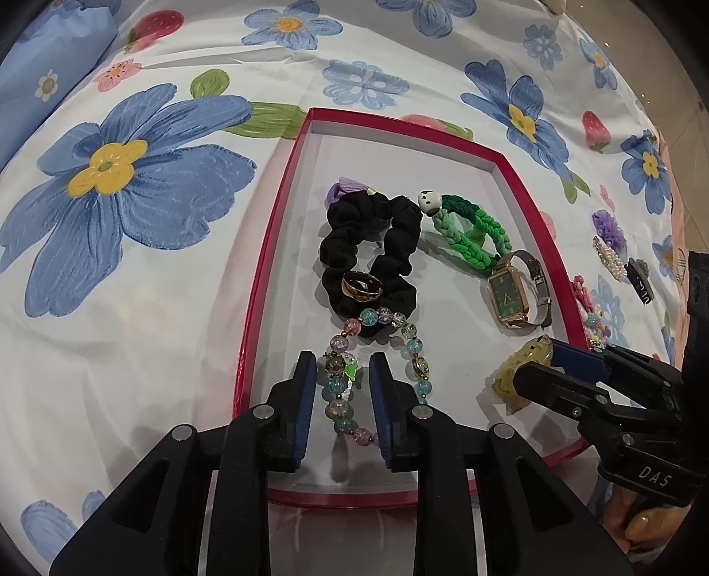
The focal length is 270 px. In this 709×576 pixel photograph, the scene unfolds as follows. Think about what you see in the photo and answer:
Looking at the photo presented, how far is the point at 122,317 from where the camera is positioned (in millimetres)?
112

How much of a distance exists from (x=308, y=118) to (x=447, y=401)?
0.242 meters

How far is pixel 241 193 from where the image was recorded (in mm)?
169

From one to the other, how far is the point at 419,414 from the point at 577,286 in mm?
241

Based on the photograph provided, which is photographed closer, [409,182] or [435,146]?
[409,182]

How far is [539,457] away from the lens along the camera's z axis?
0.164 ft

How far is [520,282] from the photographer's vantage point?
0.145 metres

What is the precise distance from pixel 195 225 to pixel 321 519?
0.570 ft

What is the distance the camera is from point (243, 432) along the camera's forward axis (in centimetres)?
6.7

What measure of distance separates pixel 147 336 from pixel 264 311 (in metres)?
0.065

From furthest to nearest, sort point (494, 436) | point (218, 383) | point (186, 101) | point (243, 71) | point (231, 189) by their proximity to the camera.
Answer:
point (243, 71)
point (186, 101)
point (231, 189)
point (218, 383)
point (494, 436)

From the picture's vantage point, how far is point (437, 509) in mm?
43

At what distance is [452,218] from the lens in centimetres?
16.4

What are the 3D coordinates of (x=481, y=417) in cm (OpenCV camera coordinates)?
(7.8, 7.0, 12.7)

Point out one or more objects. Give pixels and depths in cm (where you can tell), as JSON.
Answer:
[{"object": "red tray", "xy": [248, 328], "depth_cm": 11.0}, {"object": "bead bracelet", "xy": [381, 328]}, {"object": "floral sheet", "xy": [133, 310], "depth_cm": 11.6}, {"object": "watch", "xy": [510, 293], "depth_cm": 14.9}, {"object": "gold ring", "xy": [361, 286]}, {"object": "green braid", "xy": [470, 231], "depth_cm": 17.5}]

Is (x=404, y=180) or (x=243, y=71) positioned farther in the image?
(x=243, y=71)

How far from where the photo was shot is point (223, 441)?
6.7 cm

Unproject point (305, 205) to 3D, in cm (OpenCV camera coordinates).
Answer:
(-2.4, -5.8, 17.8)
